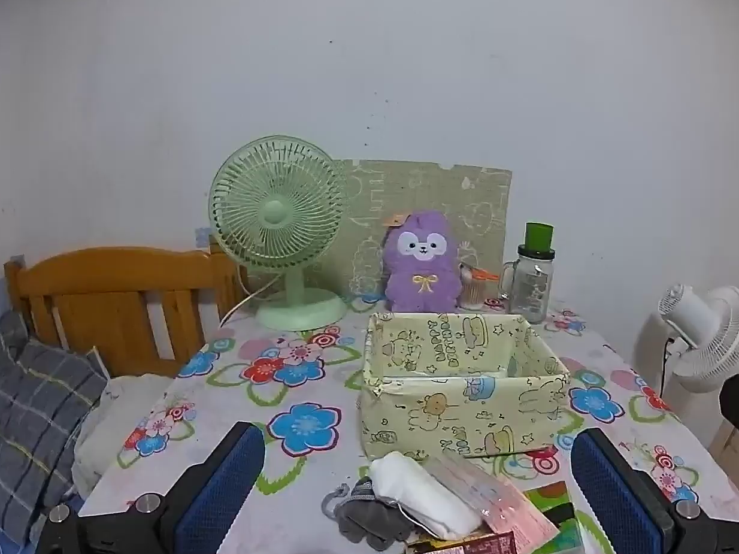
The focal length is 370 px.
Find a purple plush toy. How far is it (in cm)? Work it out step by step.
Location: (420, 259)
Endpoints: (385, 264), (458, 260)
Size in the image = √((458 − 385)² + (264 − 260)²) = 73 px
Physical size ≈ 13.9 cm
Distance = focal length × physical size ÷ size in the image = 370 × 13.9 ÷ 73 = 70.5 cm
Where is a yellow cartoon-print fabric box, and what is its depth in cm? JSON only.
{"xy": [464, 383], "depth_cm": 31.6}
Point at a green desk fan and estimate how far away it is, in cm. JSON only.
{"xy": [278, 191], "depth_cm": 48.6}
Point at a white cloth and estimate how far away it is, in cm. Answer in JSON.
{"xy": [128, 399], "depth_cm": 53.5}
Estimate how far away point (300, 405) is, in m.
0.428
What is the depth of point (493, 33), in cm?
58.8
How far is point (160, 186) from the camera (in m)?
0.653
